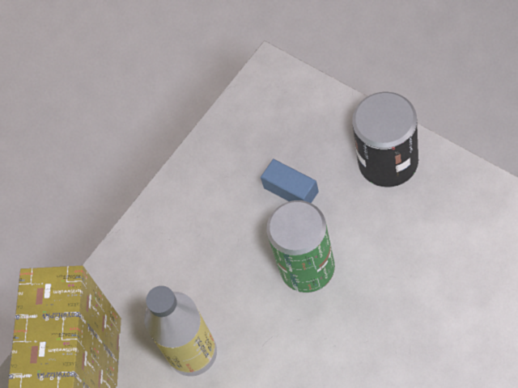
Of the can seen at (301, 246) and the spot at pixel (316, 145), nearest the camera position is the can seen at (301, 246).
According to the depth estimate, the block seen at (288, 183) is 1.39 m from the camera.
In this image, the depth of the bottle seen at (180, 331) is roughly 1.22 m.
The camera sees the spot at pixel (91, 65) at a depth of 2.55 m.
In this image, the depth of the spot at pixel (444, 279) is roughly 1.34 m.
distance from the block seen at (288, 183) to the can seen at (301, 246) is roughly 0.15 m
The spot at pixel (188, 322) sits 1.22 m from the camera.
